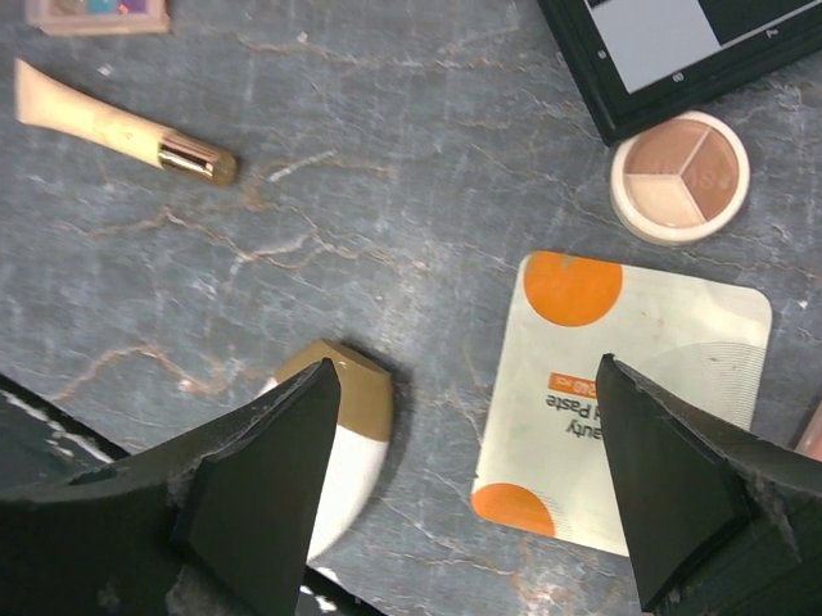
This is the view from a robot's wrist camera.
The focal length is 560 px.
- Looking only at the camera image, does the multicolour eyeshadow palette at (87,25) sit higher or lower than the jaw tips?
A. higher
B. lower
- A
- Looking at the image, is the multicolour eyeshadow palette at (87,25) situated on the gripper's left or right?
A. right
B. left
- B
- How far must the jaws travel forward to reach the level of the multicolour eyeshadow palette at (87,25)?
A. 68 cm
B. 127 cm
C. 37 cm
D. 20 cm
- D
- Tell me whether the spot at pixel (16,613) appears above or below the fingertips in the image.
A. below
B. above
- A
